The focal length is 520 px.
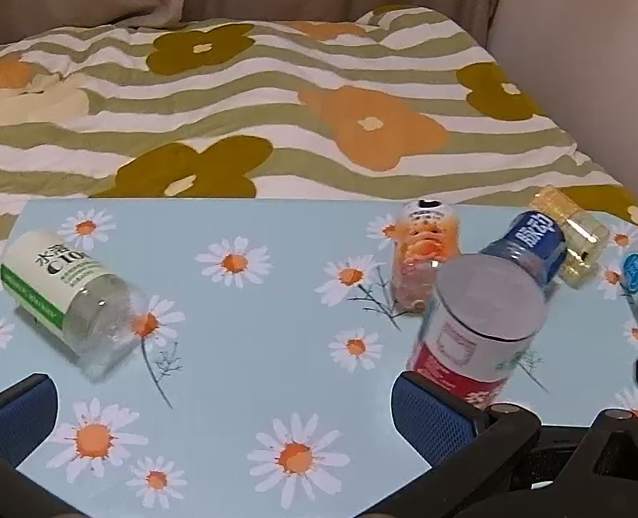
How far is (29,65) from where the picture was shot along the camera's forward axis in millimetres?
999

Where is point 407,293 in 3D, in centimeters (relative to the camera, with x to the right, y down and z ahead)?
(6.9, 2.6, 39.5)

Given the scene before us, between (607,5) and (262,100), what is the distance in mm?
832

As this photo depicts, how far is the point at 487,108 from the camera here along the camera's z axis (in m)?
1.06

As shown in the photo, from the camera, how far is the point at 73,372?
334mm

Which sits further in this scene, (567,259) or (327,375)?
(567,259)

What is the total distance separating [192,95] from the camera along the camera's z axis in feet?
3.25

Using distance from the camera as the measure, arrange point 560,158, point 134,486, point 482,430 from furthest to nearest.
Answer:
point 560,158 > point 134,486 > point 482,430

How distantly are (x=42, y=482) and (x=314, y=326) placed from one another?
0.23 m

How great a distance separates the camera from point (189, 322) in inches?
14.98

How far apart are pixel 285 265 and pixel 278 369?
0.340 ft

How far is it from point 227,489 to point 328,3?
58.05 inches

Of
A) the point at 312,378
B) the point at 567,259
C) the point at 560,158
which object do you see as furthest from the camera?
the point at 560,158

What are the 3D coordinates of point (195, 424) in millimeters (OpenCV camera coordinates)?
(-78, 109, 322)

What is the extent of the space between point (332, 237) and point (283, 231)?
4.5cm

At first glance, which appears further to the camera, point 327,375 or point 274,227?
point 274,227

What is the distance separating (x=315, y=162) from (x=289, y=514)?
60.8 cm

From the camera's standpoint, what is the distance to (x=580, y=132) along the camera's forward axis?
1.16 m

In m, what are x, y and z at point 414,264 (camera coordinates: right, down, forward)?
(0.072, 0.004, 0.384)

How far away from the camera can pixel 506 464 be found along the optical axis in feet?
0.27

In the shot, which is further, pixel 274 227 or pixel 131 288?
pixel 274 227

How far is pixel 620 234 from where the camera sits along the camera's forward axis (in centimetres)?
53.1

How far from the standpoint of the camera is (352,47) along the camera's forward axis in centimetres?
124.8
